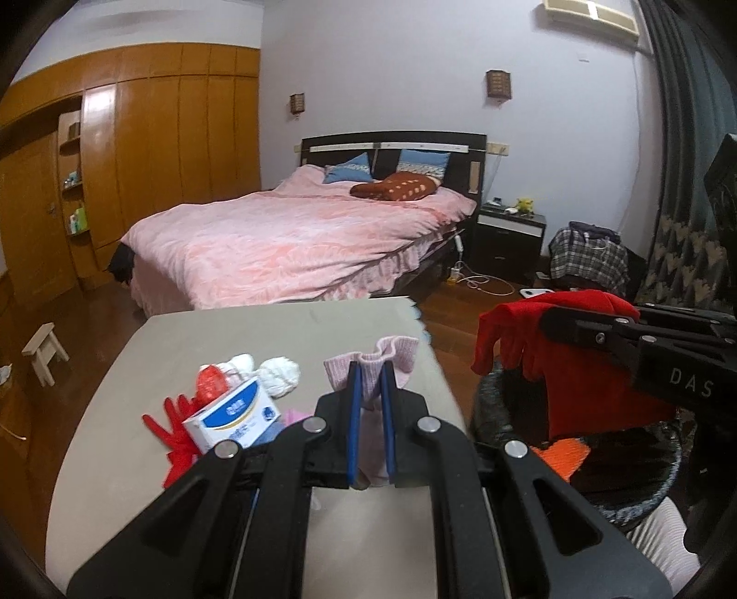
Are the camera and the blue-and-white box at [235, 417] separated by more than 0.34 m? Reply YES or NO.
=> NO
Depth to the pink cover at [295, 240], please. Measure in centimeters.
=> 88.6
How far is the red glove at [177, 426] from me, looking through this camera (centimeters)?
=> 25.8
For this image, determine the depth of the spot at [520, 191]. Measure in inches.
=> 73.5
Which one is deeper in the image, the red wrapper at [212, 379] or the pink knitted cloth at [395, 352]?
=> red wrapper
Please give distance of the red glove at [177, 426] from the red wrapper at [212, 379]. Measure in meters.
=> 0.081
